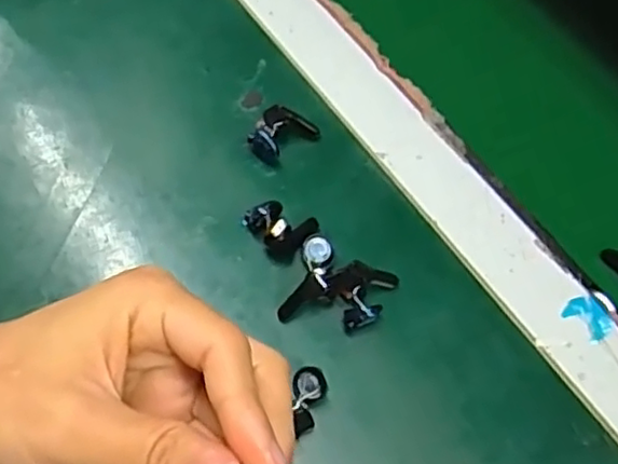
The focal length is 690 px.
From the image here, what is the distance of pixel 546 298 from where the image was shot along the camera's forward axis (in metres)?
0.345

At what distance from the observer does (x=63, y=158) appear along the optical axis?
1.171 ft

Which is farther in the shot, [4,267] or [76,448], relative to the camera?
[4,267]

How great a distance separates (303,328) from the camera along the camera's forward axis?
33.1 centimetres

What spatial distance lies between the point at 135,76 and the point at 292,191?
0.370 ft

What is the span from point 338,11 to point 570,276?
202mm

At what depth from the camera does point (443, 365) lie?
0.323 m

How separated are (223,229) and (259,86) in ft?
0.296

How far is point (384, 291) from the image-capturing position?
0.336m

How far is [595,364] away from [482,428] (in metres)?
0.066

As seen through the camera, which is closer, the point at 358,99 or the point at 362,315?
the point at 362,315

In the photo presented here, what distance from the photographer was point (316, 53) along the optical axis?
404 millimetres

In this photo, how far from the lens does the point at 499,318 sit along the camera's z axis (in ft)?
1.105

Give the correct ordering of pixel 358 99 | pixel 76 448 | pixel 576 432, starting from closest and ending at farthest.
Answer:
pixel 76 448 < pixel 576 432 < pixel 358 99

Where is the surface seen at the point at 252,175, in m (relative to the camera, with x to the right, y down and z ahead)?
(-0.030, -0.030, 0.364)

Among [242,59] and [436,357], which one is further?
[242,59]

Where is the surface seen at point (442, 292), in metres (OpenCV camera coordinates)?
(0.065, 0.029, 0.339)

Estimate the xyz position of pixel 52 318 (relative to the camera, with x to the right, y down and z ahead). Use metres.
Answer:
(-0.087, 0.029, 0.232)

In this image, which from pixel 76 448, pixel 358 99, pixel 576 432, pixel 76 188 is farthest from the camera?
pixel 358 99

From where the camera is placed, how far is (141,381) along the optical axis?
0.247 meters

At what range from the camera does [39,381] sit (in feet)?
0.710

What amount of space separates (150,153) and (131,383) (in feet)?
0.497

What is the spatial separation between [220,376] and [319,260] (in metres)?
0.132
